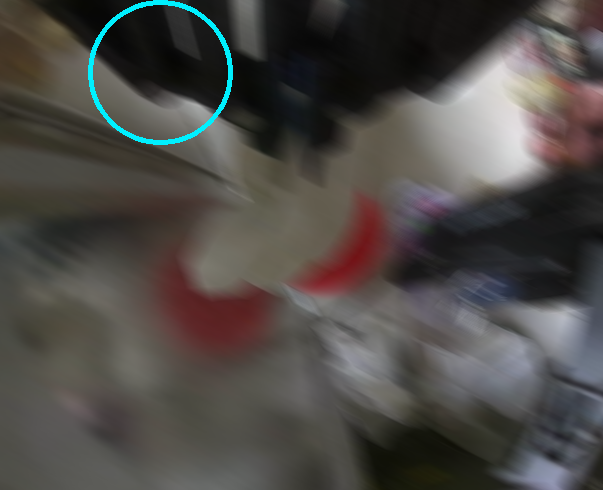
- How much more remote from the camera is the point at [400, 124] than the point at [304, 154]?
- 63.9 cm.
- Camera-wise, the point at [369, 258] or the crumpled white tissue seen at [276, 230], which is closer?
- The crumpled white tissue seen at [276, 230].
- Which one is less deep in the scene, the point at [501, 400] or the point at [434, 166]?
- The point at [501, 400].
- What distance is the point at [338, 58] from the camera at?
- 6.6 cm.
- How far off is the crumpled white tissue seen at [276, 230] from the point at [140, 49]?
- 8.6 cm.
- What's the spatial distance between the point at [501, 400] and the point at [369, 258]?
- 36.6 cm.
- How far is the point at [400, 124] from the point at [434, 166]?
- 16.1 cm.
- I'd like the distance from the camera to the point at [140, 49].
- 4.9 cm.
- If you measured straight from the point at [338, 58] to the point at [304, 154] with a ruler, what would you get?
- 4.1 cm.
